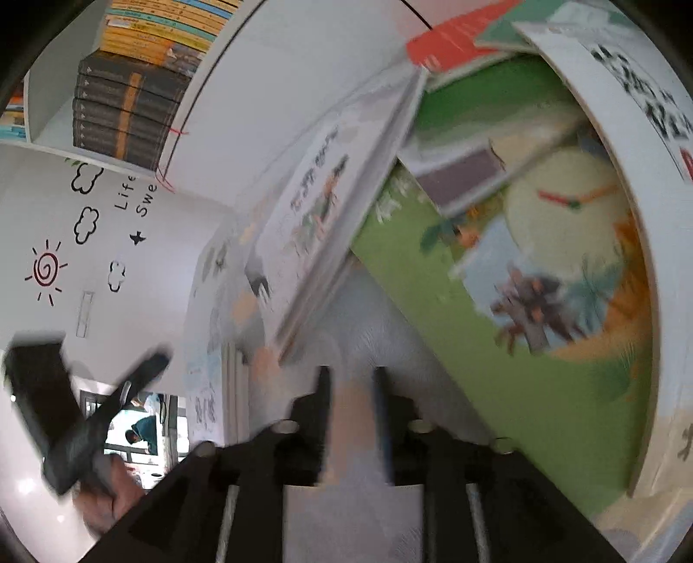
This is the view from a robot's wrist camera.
Question: Compute the depth of point (x=512, y=294) in camera coordinates.
Answer: about 8.0 cm

Question: Report the depth value at point (x=139, y=340).
Answer: about 113.9 cm

Question: Can you tell if point (x=233, y=226) is closer to the camera than point (x=180, y=255)? Write 1 for yes and 0 for no.
Answer: 1

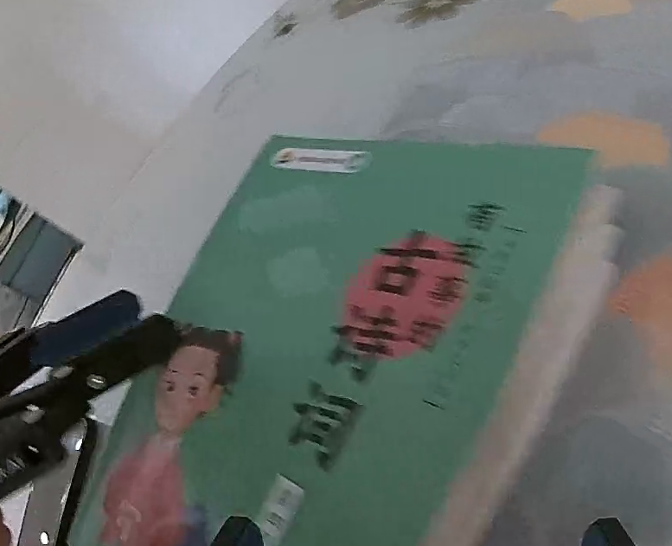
Question: Compute the depth of point (x=283, y=131) in camera coordinates.
Answer: about 32.2 cm

Question: Report the depth value at point (x=413, y=35).
Answer: about 34.0 cm

Question: Can you tell if point (x=144, y=137) is closer to the camera than point (x=351, y=41)? Write 1 for yes and 0 for no.
Answer: 0

